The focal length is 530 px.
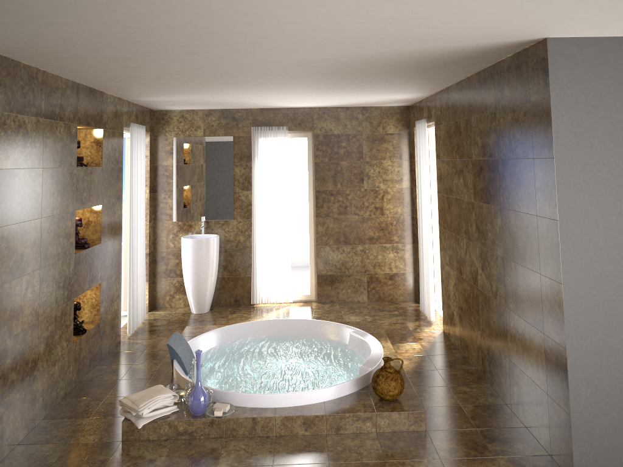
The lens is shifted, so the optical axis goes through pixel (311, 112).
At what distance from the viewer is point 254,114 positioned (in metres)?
6.86

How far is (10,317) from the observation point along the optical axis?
3.35 meters

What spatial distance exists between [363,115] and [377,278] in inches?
82.7

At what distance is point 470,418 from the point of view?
12.0ft

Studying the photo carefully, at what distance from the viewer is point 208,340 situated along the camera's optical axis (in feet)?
16.1

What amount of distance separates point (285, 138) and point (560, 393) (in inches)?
171

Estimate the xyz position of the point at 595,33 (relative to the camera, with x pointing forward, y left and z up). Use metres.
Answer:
(3.05, -1.65, 0.46)

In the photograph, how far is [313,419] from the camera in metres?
3.47

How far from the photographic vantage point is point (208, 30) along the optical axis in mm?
2791

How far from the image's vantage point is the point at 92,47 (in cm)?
314

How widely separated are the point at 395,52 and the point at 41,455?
11.1 feet

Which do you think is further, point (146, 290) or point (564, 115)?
point (146, 290)

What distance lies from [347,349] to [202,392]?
66.1 inches

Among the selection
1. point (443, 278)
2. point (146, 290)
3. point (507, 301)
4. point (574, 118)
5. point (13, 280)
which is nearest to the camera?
point (574, 118)

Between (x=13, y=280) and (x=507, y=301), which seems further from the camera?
(x=507, y=301)

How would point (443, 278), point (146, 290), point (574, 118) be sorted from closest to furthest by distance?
point (574, 118), point (443, 278), point (146, 290)

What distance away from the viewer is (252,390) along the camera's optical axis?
3.96 meters

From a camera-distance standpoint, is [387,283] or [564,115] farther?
[387,283]

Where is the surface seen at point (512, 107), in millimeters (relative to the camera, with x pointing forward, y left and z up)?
(3632, -1389, 37)

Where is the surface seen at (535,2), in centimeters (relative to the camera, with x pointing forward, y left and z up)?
(240, -102, 51)

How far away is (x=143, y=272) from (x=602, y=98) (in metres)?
5.09

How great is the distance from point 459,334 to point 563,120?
2.75 meters

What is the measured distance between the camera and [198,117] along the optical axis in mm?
6836
